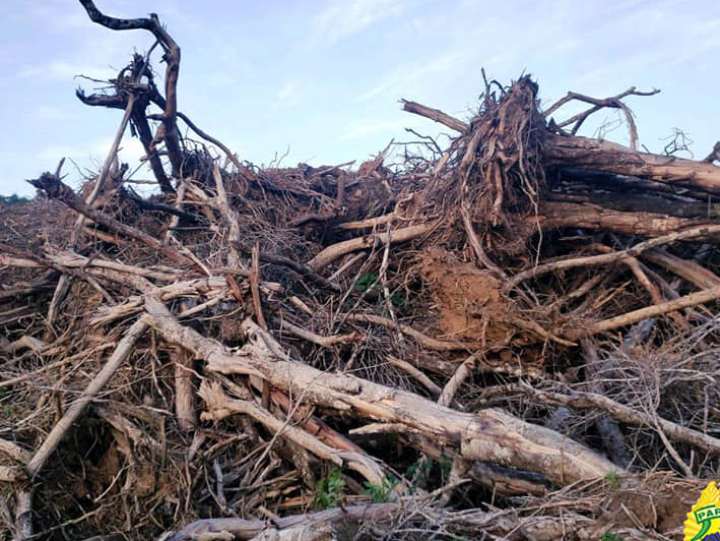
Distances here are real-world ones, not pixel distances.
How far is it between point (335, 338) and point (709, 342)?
2391 millimetres

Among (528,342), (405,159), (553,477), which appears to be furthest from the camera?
(405,159)

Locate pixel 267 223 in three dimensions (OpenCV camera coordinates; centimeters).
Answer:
(-85, -44, 550)

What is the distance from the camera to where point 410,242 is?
493 centimetres

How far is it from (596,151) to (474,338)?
1.68 metres

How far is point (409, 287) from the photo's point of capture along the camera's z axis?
4836 millimetres

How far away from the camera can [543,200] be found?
4545mm

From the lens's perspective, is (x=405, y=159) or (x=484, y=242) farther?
(x=405, y=159)

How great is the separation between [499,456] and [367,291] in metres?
2.15

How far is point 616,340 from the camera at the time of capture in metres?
4.07

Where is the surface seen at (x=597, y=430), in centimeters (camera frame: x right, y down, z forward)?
(133, 89, 335)

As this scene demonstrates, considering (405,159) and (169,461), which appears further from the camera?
(405,159)

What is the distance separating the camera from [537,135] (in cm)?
433

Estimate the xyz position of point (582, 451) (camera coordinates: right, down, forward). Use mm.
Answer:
(940, 760, 2547)

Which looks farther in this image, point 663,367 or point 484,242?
point 484,242

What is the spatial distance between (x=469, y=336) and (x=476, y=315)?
0.47 ft

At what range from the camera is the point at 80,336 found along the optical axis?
431 centimetres

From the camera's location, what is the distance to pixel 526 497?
2.63 metres

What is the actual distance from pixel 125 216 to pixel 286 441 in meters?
3.37

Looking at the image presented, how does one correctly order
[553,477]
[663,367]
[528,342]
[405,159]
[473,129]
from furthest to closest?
1. [405,159]
2. [473,129]
3. [528,342]
4. [663,367]
5. [553,477]

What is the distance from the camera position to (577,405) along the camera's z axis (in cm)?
296

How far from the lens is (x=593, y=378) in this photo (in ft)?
11.2

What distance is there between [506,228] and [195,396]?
2.47 meters
